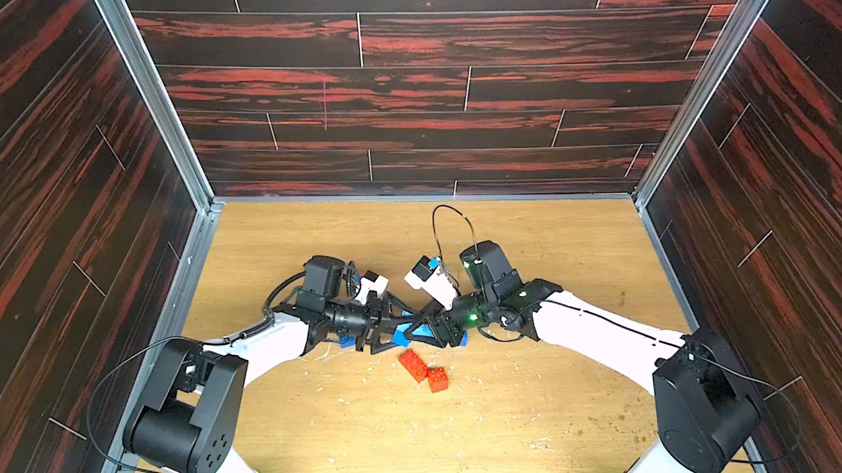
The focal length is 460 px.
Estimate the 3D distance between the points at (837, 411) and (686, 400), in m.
0.478
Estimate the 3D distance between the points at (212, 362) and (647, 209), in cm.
118.4
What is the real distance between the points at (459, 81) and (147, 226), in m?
0.744
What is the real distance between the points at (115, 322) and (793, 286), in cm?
123.5
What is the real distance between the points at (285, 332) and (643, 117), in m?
0.943
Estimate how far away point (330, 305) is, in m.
0.771
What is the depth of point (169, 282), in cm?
110.8
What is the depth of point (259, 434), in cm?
84.7
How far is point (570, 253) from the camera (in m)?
1.118
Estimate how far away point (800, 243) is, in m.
0.760
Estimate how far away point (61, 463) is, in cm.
74.2
